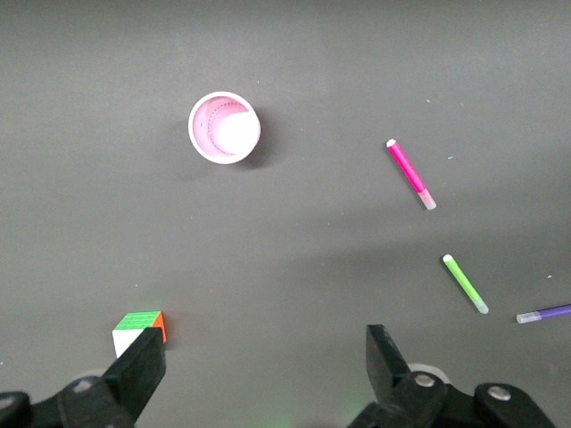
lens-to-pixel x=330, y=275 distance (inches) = 23.4
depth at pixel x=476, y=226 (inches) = 22.7
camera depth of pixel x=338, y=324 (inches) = 24.3
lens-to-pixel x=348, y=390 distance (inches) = 25.6
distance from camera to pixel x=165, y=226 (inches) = 22.4
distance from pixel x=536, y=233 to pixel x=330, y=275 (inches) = 14.1
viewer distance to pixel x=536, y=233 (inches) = 22.9
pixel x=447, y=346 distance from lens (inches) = 24.8
